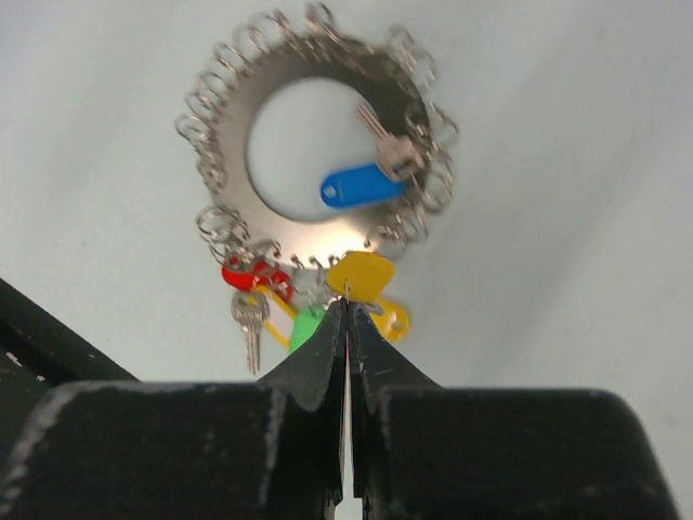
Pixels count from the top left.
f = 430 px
From the lens, the yellow tag located at (361, 275) is about 16.0 centimeters away.
The Euclidean distance from the spot at pixel (245, 145) to the red tag located at (244, 277) measures 8.3 centimeters.
The estimated distance from the yellow tag located at (361, 275) to the blue-tagged key located at (362, 186) is 10.0 centimeters.
The range from the camera to the blue-tagged key located at (362, 186) is 24.7 centimeters.
The estimated distance from the spot at pixel (99, 167) to the spot at pixel (615, 274) is 32.8 centimeters.
